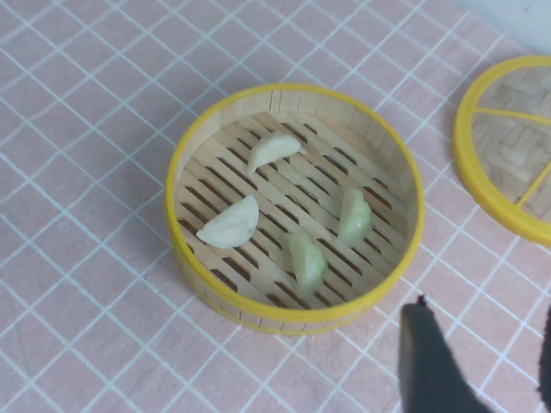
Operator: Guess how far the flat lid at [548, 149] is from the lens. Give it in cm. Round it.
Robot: 52 centimetres.
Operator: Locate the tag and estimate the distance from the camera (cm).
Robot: I can't answer that: there isn't a tag in the photo.
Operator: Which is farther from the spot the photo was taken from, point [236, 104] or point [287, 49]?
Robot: Point [287, 49].
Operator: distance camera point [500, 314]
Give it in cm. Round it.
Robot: 48 centimetres.
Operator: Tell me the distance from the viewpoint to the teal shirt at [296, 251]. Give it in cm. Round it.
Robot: I don't see a teal shirt.
